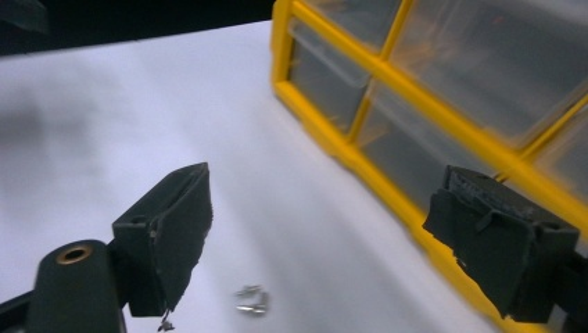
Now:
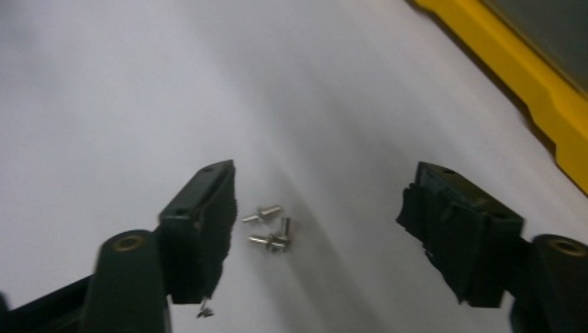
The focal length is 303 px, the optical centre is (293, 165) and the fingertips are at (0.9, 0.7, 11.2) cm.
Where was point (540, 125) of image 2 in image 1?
[414, 238]
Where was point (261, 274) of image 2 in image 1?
out of view
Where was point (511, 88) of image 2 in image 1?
[398, 214]
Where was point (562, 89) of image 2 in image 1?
[420, 217]
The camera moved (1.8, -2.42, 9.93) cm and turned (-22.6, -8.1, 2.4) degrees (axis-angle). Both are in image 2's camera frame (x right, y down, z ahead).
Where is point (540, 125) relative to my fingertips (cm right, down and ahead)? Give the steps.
Same point in image 1: (414, 238)
Lens distortion: small
Without the rotation = (414, 238) rotated by (22.6, 8.1, -2.4) degrees = (466, 111)
Disparity in x = 466 - 540 = -74 px
Pixels from centre = 466 - 293 = 173 px
Depth = (focal length × move right - pixels from centre × move ahead) / disparity = (303 × 1.8 - 173 × 9.93) / (-74) = (545.4 - 1717.89) / (-74) = -1172.49 / (-74) = 15.8 cm
Right of the camera = (x - centre x) × depth / focal length = (540 - 293) × 15.8 / 303 = 12.9 cm
Down from the camera = (y - centre y) × depth / focal length = (125 - 165) × 15.8 / 303 = -2.1 cm
Offset = (right, down, depth) - fingertips = (12.9, -2.1, 15.8) - (0.9, 0.7, 11.2) = (12.0, -2.8, 4.6) cm
Between the fingers? no
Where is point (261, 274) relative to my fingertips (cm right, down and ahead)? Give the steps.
Same point in image 1: out of view, so can't triangulate
Estimated depth ≈ 14.3 cm
Right of the camera = (x - centre x) × depth / focal length = (261 - 293) × 14.3 / 303 = -1.5 cm
Down from the camera = (y - centre y) × depth / focal length = (274 - 165) × 14.3 / 303 = 5.1 cm
Offset = (right, down, depth) - fingertips = (-1.5, 5.1, 14.3) - (0.9, 0.7, 11.2) = (-2.4, 4.4, 3.1) cm
Between the fingers? no
